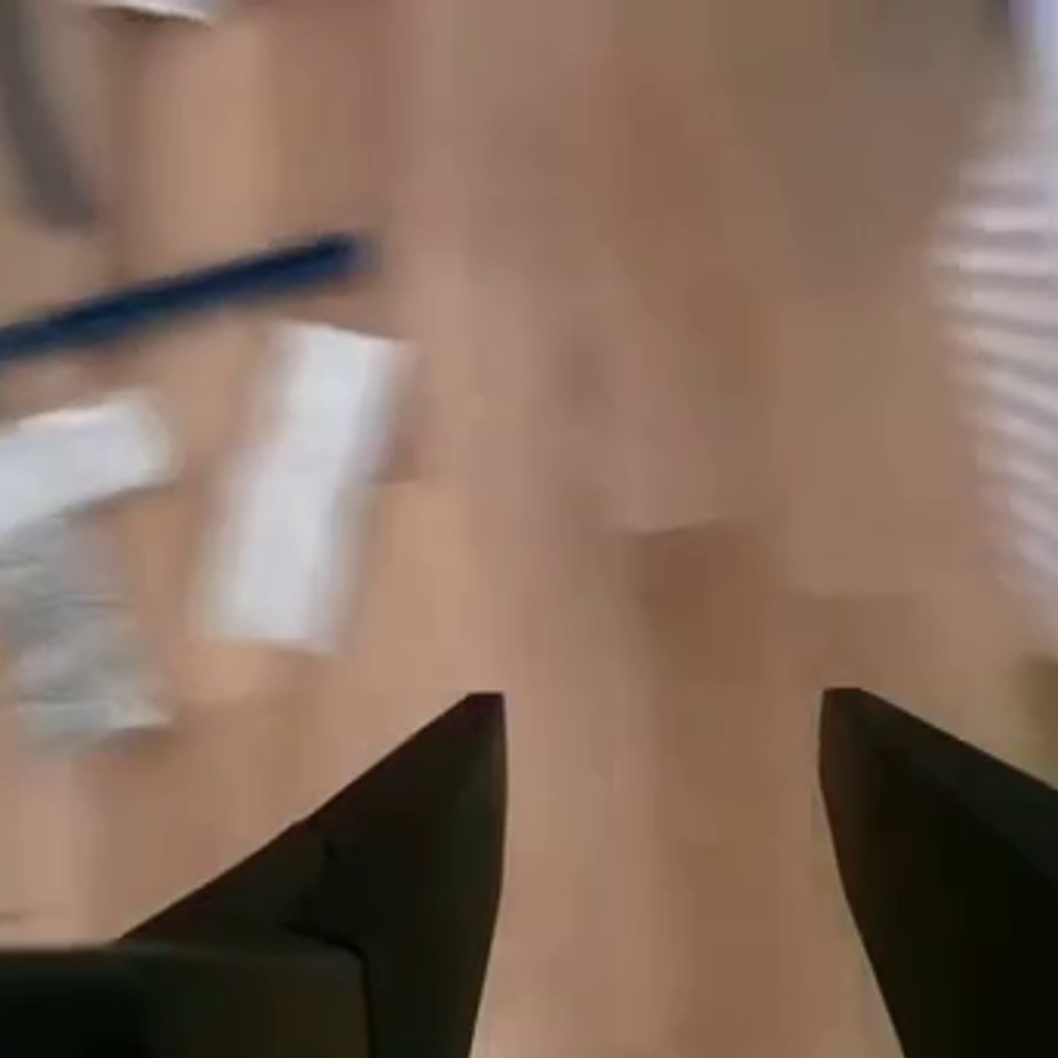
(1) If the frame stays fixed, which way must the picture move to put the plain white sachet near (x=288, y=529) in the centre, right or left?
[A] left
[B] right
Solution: B
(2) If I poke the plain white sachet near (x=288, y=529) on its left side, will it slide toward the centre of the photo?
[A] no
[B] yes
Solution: B
